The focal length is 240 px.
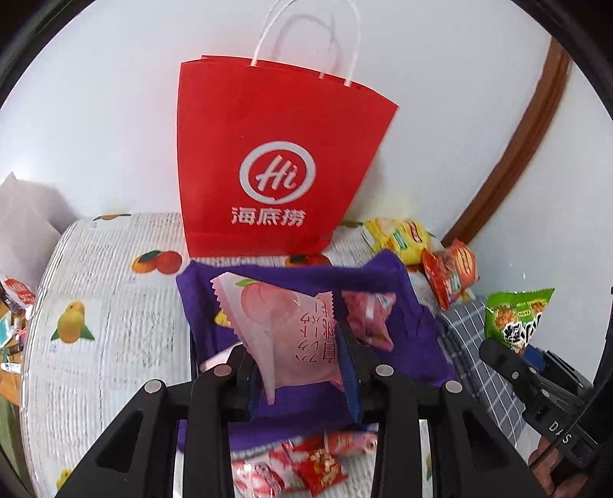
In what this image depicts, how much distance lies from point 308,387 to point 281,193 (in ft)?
0.757

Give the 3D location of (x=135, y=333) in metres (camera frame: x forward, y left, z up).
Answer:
(0.230, 0.207, -0.083)

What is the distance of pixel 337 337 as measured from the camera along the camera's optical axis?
0.338 feet

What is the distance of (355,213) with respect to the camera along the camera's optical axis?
0.490 meters

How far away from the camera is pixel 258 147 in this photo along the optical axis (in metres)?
0.214

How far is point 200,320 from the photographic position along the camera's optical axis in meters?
0.243

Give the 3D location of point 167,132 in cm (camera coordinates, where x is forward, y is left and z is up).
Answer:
(26.6, 20.0, 19.8)

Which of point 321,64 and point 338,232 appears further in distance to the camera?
point 338,232

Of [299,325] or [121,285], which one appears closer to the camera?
[299,325]

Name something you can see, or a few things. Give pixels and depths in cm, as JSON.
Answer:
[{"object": "purple cloth bin", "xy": [406, 345], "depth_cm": 32.0}, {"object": "dark pink packet", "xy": [370, 318], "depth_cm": 27.9}, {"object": "pale pink peach snack packet", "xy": [284, 330], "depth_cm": 9.9}, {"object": "fruit-print tablecloth", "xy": [107, 307], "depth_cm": 23.4}, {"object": "red paper bag", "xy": [276, 161], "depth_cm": 23.2}]

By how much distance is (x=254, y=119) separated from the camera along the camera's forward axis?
18.8cm

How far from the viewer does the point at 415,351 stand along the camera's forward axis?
1.026ft

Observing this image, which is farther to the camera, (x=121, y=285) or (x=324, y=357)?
(x=121, y=285)

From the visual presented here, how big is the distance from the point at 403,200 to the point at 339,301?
0.305 meters

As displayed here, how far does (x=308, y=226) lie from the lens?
32.8cm

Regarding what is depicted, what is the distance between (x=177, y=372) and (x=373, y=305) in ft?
0.825

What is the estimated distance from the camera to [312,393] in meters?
0.246

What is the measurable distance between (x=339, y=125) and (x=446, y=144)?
325 millimetres
